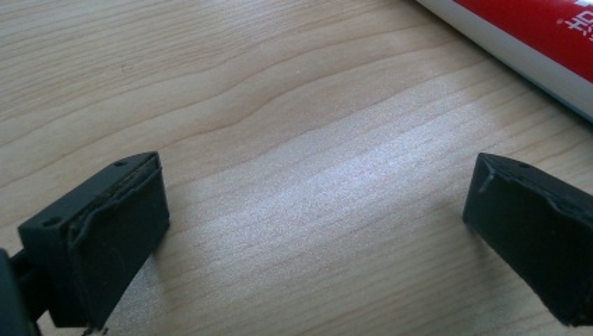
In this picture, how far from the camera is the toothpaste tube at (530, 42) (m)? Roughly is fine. 0.10
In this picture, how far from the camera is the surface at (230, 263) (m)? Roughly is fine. 0.09
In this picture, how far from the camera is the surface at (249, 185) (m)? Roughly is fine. 0.10
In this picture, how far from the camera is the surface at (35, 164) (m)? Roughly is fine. 0.10
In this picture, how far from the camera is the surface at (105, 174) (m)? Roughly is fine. 0.07
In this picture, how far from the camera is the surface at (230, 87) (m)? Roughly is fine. 0.12
